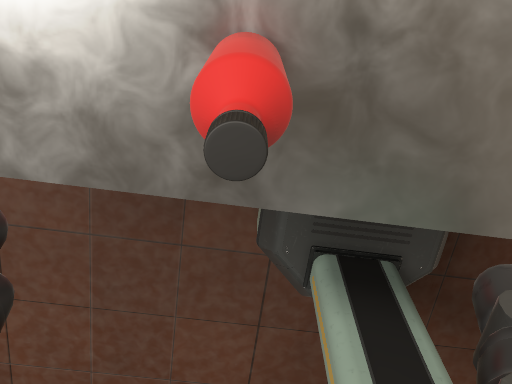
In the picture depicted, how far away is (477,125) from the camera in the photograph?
47.3 cm

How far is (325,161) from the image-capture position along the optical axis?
489 millimetres

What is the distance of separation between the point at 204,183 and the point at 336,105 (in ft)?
0.52

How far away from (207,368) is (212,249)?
52.1 centimetres

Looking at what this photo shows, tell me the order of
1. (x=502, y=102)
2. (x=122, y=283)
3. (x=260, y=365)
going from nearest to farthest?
1. (x=502, y=102)
2. (x=122, y=283)
3. (x=260, y=365)

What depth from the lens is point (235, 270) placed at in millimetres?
1606

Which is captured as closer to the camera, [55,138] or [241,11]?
[241,11]

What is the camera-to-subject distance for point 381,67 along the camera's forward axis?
45.0 cm

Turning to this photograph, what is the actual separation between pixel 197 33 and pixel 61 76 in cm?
13.8

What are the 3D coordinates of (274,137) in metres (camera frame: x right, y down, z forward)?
(0.012, -0.036, 0.311)

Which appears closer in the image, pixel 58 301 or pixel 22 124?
pixel 22 124

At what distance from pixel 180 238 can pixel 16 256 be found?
559 millimetres

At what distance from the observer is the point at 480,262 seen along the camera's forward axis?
1592 mm

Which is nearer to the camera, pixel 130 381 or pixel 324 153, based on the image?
pixel 324 153

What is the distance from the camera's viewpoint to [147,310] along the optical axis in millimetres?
1674

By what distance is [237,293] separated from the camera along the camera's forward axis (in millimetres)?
1644

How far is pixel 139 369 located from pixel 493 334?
186.0 centimetres

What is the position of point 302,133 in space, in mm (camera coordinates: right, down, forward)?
(47, -59, 477)

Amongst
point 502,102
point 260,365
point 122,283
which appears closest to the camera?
point 502,102

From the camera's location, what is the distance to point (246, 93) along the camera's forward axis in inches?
10.98

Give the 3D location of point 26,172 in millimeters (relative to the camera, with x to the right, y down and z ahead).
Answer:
(-240, -20, 494)

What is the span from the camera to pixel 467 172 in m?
0.49

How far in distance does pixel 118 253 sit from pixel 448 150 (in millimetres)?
1301
